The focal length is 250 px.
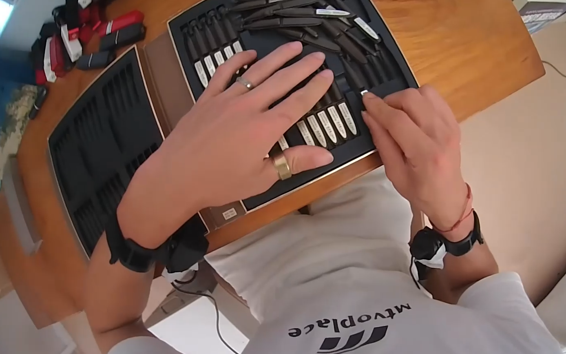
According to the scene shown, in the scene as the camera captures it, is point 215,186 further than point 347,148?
No

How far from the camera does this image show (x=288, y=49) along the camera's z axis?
213mm

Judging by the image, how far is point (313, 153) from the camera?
0.672 ft

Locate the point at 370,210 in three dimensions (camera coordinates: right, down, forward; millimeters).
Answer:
(156, 61, 428)

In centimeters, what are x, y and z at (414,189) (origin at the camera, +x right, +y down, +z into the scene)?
(11.7, 1.1, 20.3)

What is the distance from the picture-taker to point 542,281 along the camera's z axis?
0.87 meters

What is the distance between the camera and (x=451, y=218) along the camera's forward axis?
211 mm

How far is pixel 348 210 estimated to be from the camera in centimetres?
43.7

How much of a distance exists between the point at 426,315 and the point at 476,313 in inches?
2.42

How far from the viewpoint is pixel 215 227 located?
272 mm

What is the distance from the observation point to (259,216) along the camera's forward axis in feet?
0.88

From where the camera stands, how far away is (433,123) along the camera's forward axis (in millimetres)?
179

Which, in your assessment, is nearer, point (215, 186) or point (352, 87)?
point (215, 186)

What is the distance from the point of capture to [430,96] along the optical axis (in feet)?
0.62

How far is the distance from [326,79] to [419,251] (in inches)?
8.72

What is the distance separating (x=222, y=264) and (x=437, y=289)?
43.0 centimetres

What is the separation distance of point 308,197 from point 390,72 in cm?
16.5

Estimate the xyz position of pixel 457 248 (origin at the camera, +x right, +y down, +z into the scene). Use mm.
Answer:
(215, 92, 247)

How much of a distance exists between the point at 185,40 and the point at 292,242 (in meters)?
0.36

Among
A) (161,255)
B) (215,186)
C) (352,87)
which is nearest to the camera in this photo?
(215,186)

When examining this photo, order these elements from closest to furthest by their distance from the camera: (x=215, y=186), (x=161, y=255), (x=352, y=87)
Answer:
(x=215, y=186)
(x=161, y=255)
(x=352, y=87)

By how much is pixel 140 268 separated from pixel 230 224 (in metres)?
0.11
